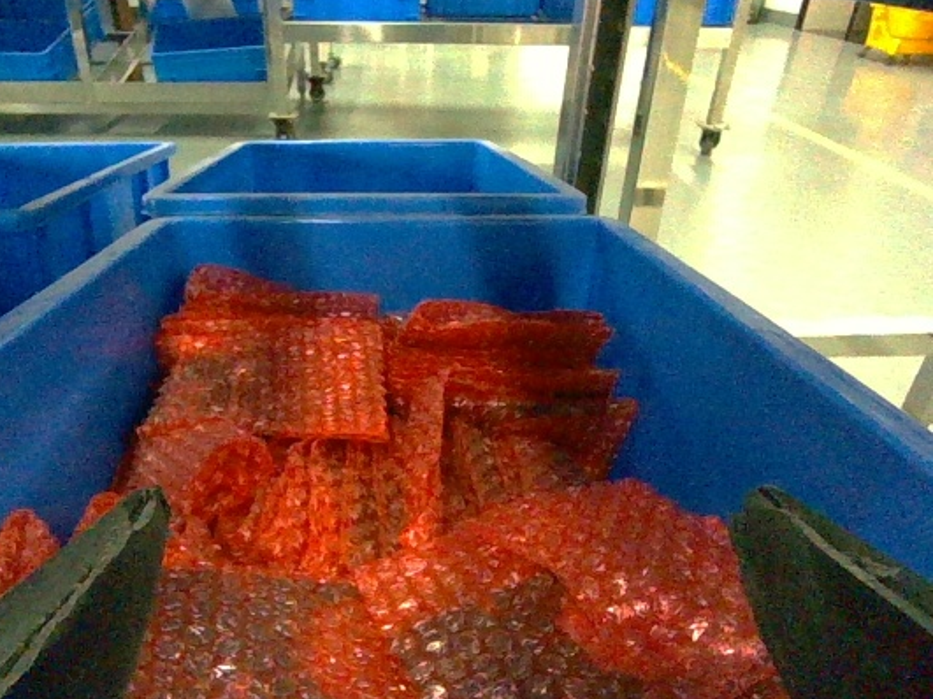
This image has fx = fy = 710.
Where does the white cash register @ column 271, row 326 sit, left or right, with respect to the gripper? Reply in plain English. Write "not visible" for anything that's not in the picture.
not visible
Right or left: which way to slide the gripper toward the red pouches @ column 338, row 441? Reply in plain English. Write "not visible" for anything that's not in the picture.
To line up with the red pouches @ column 338, row 441, the gripper must shift left.
